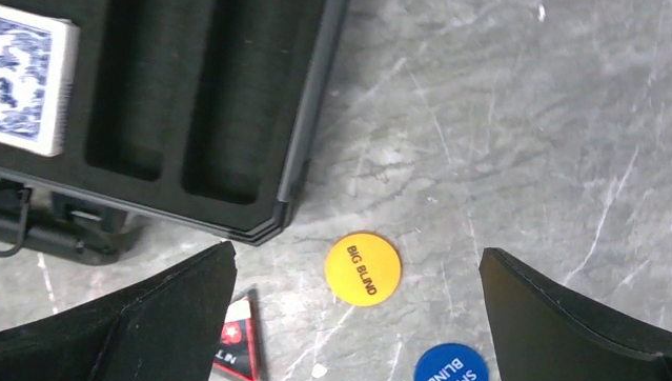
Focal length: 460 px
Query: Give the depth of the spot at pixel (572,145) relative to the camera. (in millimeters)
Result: About 266 mm.
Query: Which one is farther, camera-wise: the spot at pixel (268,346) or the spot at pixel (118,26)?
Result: The spot at pixel (268,346).
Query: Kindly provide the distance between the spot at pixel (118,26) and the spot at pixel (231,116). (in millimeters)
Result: About 70 mm.
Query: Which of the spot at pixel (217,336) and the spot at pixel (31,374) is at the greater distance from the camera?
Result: The spot at pixel (217,336).
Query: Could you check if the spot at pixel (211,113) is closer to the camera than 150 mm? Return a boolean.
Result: False
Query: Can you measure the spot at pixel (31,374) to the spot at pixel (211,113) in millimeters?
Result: About 201 mm.
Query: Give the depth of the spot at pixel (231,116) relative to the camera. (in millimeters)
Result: About 257 mm.
